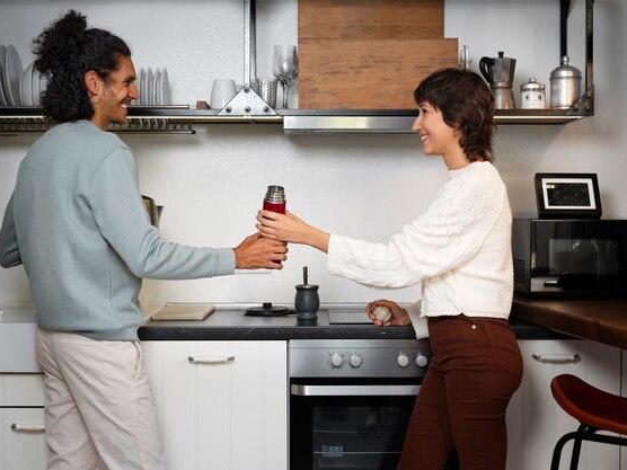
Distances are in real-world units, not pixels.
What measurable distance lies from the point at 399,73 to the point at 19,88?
4.84 feet

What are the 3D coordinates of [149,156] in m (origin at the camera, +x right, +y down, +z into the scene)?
(-0.69, -0.33, 3.06)

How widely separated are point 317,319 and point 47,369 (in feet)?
3.06

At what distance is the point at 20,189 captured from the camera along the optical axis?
2.03m

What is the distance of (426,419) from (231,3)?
187 cm

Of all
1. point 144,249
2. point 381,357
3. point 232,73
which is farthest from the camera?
point 232,73

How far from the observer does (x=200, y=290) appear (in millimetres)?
3060

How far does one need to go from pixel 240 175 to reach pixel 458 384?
1.44m

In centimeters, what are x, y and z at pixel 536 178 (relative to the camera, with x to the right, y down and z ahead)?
(85, -21, 280)

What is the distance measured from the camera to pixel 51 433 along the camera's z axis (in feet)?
7.16

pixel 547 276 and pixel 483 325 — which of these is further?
pixel 547 276

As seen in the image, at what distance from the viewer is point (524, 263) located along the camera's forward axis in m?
2.69

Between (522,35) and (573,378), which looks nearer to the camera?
(573,378)

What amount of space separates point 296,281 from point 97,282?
3.99ft

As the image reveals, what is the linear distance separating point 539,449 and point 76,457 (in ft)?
4.98

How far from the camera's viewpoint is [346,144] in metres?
3.08

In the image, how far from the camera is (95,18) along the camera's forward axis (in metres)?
3.03

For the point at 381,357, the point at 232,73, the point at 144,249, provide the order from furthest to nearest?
1. the point at 232,73
2. the point at 381,357
3. the point at 144,249

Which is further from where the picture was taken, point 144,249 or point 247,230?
point 247,230

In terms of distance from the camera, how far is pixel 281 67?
2.77m

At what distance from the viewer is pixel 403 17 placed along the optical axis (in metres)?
2.95

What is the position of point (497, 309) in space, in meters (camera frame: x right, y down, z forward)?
(0.52, 0.21, 2.06)

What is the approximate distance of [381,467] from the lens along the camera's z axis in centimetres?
246
